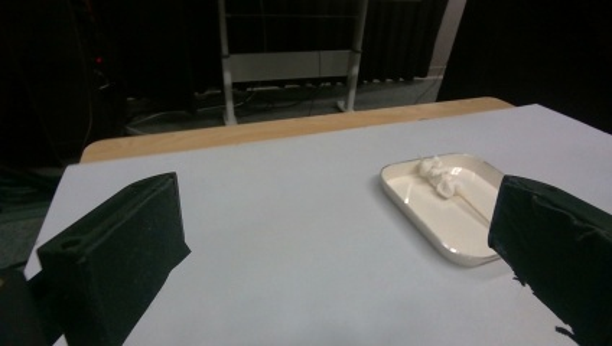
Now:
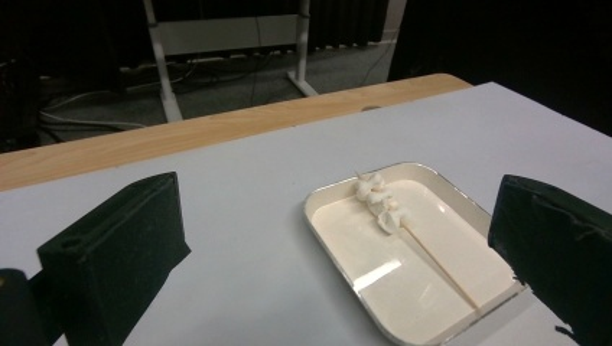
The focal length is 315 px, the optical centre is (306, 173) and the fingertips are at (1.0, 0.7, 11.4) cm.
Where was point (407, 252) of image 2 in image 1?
[461, 213]
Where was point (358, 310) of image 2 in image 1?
[423, 241]
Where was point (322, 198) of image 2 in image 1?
[394, 170]
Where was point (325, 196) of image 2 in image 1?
[396, 170]
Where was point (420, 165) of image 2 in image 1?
[470, 156]
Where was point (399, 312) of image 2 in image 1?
[456, 237]
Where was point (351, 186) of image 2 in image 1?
[415, 166]
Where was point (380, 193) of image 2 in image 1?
[439, 169]
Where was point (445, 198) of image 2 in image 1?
[490, 180]
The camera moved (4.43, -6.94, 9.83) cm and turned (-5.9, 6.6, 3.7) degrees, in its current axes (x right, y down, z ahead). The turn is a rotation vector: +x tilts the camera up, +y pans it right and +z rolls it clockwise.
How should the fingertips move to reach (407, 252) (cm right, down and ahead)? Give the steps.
Match in image 1: (461, 213)
Lens distortion: small
Without the rotation = (461, 213) rotated by (5.9, -6.6, -3.7) degrees = (418, 171)
Disparity in y = 171 - 252 = -81 px
Pixels from centre = 171 - 173 = -2 px
Depth = (focal length * move down - pixels from centre * move ahead) / disparity = (315 * (-6.94) - (-2) * 9.83) / (-81) = (-2186.1 - (-19.66)) / (-81) = -2166.44 / (-81) = 26.7 cm
Right of the camera = (x - centre x) * depth / focal length = (407 - 306) * 26.7 / 315 = 8.6 cm
Down from the camera = (y - centre y) * depth / focal length = (252 - 173) * 26.7 / 315 = 6.7 cm
Offset = (right, down, depth) - fingertips = (8.6, 6.7, 26.7) - (1.0, 0.7, 11.4) = (7.6, 6.0, 15.3) cm
Would the fingertips close on that exact spot? no
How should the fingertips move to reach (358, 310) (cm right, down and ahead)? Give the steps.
Match in image 1: (423, 241)
Lens distortion: small
Without the rotation = (423, 241) rotated by (5.9, -6.6, -3.7) degrees = (385, 200)
Disparity in y = 200 - 310 = -110 px
Pixels from centre = 200 - 173 = 27 px
Depth = (focal length * move down - pixels from centre * move ahead) / disparity = (315 * (-6.94) - 27 * 9.83) / (-110) = (-2186.1 - 265.41) / (-110) = -2451.51 / (-110) = 22.3 cm
Right of the camera = (x - centre x) * depth / focal length = (358 - 306) * 22.3 / 315 = 3.7 cm
Down from the camera = (y - centre y) * depth / focal length = (310 - 173) * 22.3 / 315 = 9.7 cm
Offset = (right, down, depth) - fingertips = (3.7, 9.7, 22.3) - (1.0, 0.7, 11.4) = (2.7, 9.0, 10.9) cm
Would the fingertips close on that exact spot? no
